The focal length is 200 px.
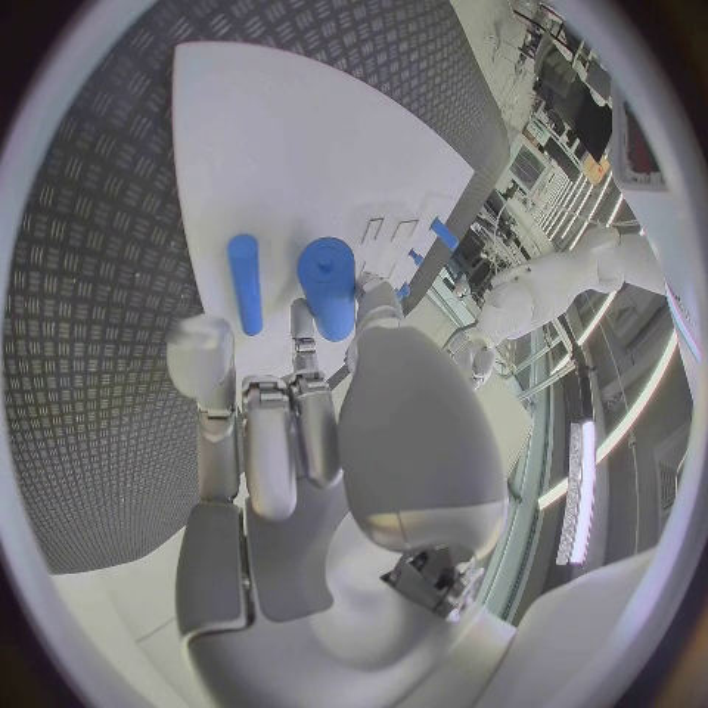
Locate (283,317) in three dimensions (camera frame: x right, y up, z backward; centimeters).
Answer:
(-5.1, 2.3, -15.3)

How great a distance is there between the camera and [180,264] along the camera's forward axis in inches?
2.68

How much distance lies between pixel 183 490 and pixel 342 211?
350 mm

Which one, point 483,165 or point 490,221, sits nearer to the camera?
point 483,165

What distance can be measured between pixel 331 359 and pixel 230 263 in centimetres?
28.2

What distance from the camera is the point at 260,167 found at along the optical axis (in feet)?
0.21

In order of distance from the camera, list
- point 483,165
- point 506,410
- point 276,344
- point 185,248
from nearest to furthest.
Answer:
point 185,248 → point 276,344 → point 483,165 → point 506,410

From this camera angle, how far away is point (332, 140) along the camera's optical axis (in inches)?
3.06

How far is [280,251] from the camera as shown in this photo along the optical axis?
10.6cm

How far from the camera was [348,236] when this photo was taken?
0.455 feet

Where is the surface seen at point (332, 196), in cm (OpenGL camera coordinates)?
(-0.9, 7.5, -10.5)

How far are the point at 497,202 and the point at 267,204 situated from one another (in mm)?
826

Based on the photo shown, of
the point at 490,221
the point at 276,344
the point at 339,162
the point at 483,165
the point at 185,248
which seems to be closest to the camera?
the point at 185,248

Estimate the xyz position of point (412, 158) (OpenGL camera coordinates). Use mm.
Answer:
(52, 126, -126)

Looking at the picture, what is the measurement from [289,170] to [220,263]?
49 mm

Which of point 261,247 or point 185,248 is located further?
point 261,247

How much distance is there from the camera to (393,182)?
132 millimetres

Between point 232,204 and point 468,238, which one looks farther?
point 468,238

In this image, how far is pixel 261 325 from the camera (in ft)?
0.36

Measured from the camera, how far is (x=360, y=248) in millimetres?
145

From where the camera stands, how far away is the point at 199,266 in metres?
0.07

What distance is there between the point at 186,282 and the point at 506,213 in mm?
893

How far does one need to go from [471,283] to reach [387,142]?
1901mm
